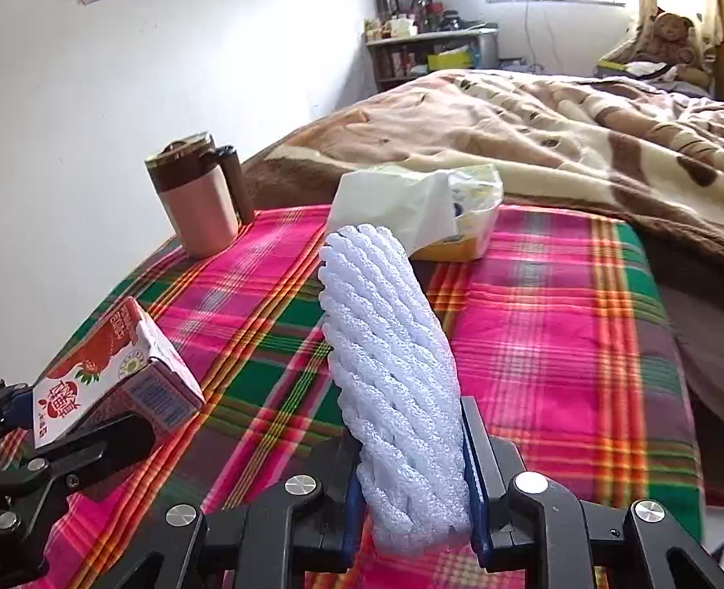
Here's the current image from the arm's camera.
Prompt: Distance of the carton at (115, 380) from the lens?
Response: Approximately 120 mm.

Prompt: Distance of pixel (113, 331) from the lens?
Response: Approximately 140 mm.

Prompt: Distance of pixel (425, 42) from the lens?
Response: Approximately 2072 mm.

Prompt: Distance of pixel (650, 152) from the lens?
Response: Approximately 516 mm.

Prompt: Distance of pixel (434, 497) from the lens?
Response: Approximately 75 mm.

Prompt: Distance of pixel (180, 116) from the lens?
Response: Approximately 1246 mm.

